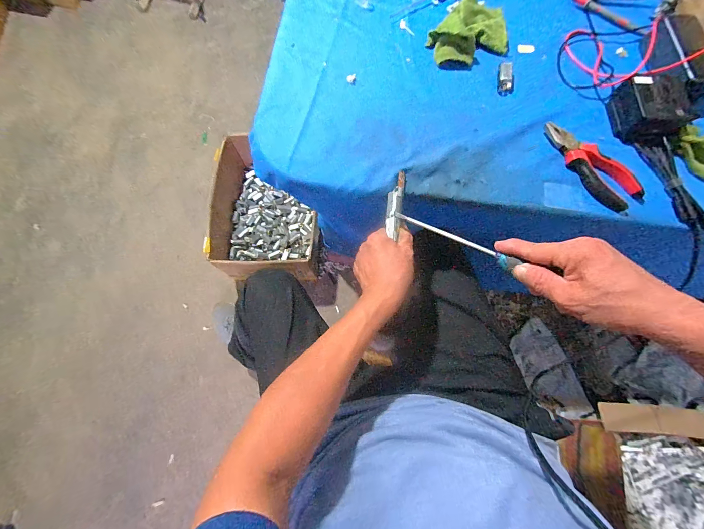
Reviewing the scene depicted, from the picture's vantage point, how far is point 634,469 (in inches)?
28.05

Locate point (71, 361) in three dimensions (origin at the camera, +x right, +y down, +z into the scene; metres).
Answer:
(-0.884, 0.304, 0.957)

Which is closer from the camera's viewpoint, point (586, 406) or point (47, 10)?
point (586, 406)

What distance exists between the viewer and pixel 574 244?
271 millimetres

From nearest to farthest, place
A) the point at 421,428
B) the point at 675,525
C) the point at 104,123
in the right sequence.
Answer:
the point at 421,428
the point at 675,525
the point at 104,123

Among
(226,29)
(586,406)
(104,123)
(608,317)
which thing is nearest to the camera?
(608,317)

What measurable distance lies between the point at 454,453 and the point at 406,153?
0.38 m

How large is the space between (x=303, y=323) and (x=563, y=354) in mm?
834

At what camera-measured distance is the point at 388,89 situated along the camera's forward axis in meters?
0.47

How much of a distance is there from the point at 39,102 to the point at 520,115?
1.76 m

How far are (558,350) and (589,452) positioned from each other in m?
0.26

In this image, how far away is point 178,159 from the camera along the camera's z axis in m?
1.16

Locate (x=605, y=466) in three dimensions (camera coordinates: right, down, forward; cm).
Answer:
(57.7, 45.9, 69.3)

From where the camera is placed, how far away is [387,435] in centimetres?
34.8

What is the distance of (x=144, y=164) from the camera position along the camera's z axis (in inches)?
45.02

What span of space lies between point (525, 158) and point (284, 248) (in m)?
0.74

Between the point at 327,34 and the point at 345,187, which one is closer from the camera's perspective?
the point at 345,187

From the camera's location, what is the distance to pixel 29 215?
106.2 cm

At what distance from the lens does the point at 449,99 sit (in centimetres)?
47.0

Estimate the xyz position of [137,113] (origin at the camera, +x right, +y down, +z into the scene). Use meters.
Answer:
(-0.859, -0.603, 1.220)

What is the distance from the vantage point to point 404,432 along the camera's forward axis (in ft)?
1.13

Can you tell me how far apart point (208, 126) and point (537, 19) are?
3.660 feet

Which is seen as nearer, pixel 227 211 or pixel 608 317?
pixel 608 317
